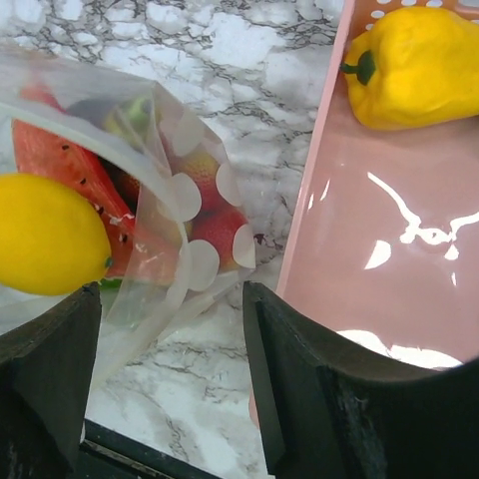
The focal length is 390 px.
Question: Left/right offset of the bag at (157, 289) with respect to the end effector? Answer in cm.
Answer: left: 1.1

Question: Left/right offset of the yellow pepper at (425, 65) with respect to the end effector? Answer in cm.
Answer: right: 14.6

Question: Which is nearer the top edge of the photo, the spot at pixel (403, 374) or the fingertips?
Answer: the fingertips

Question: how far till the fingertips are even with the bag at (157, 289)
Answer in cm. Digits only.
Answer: 3.5

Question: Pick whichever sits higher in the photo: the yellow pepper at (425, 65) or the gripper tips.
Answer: the yellow pepper at (425, 65)

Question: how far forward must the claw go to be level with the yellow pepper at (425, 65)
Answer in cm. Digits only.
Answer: 14.5

